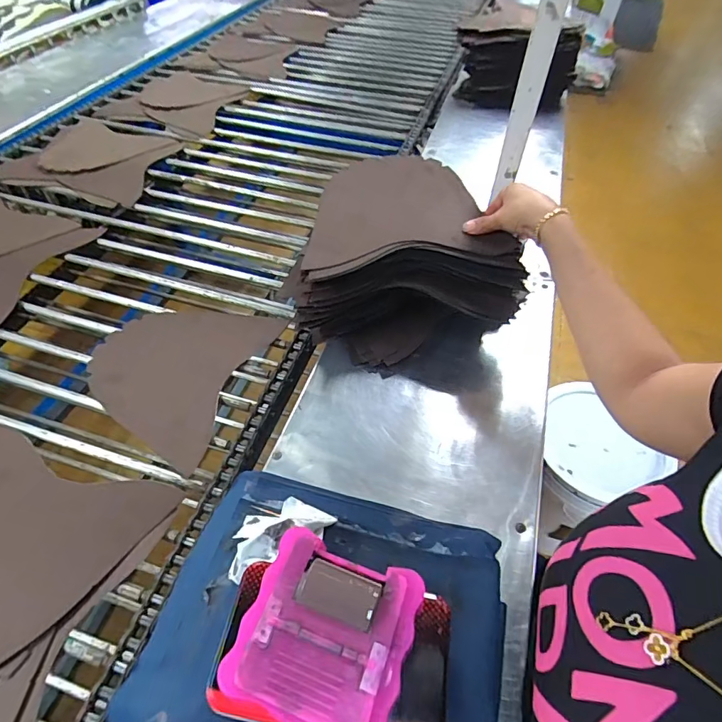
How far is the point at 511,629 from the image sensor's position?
16.23 inches

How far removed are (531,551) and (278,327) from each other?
1.426 ft

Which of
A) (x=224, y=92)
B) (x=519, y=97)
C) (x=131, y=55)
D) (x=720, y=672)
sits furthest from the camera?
(x=131, y=55)

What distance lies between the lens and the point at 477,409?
1.898 feet

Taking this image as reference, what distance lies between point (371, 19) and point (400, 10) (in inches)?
7.44

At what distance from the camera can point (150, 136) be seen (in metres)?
1.057

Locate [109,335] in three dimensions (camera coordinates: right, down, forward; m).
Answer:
(-0.364, -0.038, 0.659)

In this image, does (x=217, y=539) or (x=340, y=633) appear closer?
(x=340, y=633)

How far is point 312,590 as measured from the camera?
1.014 ft

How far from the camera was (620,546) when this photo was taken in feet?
0.866

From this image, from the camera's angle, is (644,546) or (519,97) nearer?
(644,546)

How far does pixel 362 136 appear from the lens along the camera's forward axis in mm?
1071

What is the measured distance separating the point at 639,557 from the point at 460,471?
269mm

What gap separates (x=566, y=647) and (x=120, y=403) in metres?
0.523

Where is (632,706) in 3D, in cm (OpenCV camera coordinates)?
(12.7, 16.1, 21.3)

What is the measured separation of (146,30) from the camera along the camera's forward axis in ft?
5.104

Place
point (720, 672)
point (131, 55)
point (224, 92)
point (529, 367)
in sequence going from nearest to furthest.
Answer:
point (720, 672) → point (529, 367) → point (224, 92) → point (131, 55)

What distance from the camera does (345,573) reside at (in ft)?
1.056

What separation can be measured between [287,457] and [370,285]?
22.8 cm

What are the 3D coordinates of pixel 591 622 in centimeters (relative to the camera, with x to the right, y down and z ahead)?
(12.8, 14.5, 25.2)

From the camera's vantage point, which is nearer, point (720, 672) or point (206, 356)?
point (720, 672)

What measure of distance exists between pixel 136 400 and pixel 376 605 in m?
0.401

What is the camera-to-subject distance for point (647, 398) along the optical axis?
0.402 meters
